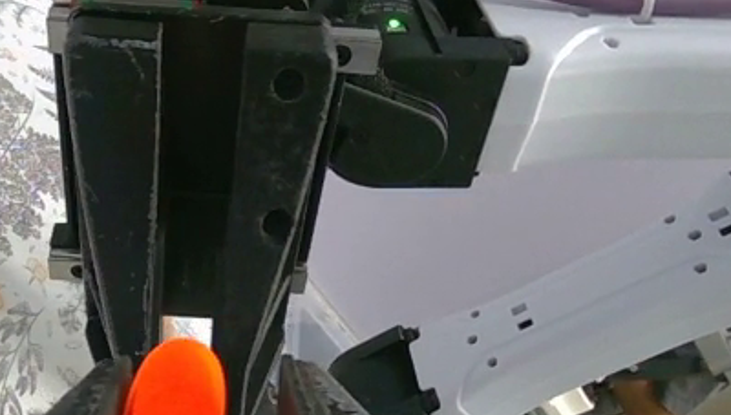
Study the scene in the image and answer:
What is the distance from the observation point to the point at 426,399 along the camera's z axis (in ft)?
1.451

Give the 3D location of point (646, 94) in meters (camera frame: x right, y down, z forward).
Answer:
(0.102, -0.041, 0.319)

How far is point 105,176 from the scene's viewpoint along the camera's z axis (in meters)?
0.174

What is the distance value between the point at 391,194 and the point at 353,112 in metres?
0.505

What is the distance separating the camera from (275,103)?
17.9cm

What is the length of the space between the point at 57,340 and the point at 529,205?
0.502 meters

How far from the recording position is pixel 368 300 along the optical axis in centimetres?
83.9

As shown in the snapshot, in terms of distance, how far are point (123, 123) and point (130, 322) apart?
0.046 m

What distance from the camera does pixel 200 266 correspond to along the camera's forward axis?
217 mm

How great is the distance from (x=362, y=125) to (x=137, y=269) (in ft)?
0.393

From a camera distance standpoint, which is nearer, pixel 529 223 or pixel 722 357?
pixel 529 223

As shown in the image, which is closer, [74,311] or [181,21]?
[181,21]

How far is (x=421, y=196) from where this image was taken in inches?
30.70

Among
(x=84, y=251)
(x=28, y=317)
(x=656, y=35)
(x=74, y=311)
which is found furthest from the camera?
(x=74, y=311)

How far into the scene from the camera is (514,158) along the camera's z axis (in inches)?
12.43

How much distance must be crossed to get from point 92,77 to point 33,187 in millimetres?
336

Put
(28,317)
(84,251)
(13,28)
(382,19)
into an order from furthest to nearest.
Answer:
1. (13,28)
2. (28,317)
3. (382,19)
4. (84,251)

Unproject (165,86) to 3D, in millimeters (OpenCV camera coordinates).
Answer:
(-48, -29, 185)

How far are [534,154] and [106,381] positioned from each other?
0.230m

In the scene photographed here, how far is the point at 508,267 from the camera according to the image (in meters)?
0.828

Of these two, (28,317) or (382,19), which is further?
(28,317)

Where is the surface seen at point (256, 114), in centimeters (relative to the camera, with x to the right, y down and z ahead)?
(-2.5, -2.1, 17.9)

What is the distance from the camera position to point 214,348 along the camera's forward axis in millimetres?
181
